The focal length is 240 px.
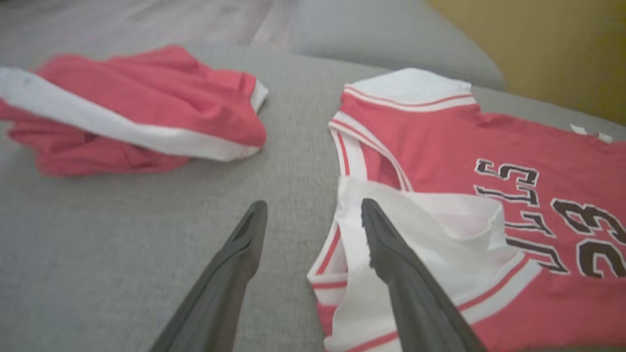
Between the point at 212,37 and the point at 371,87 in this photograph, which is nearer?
the point at 371,87

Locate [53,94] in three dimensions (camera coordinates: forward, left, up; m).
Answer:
(0.137, 0.159, 0.057)

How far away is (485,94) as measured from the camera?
1.208 ft

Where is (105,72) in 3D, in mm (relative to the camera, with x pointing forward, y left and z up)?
(155, 140, 77)

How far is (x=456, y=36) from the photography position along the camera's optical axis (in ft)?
2.218

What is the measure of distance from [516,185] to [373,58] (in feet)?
1.406

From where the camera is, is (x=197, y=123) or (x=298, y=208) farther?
(x=298, y=208)

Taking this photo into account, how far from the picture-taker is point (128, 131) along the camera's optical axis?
14.3 cm

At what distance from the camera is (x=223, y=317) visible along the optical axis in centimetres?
6.1

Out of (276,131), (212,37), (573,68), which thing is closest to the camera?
(276,131)

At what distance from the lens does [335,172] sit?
203 mm

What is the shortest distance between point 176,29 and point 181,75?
1.501m

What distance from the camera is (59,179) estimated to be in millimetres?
170

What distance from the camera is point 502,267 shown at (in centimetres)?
14.9

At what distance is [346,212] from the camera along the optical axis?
0.167 m

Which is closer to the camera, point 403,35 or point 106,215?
point 106,215

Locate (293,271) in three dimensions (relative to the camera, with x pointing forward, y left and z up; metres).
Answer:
(0.152, 0.013, -0.054)

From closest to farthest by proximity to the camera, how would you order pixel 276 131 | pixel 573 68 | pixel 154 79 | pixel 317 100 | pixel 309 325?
pixel 309 325 < pixel 154 79 < pixel 276 131 < pixel 317 100 < pixel 573 68

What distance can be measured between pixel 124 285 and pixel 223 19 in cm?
180.5

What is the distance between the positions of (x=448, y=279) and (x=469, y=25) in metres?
1.043

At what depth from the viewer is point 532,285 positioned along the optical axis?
14.7cm

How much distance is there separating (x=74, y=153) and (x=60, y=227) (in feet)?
0.162

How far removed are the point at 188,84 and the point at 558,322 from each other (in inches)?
11.65
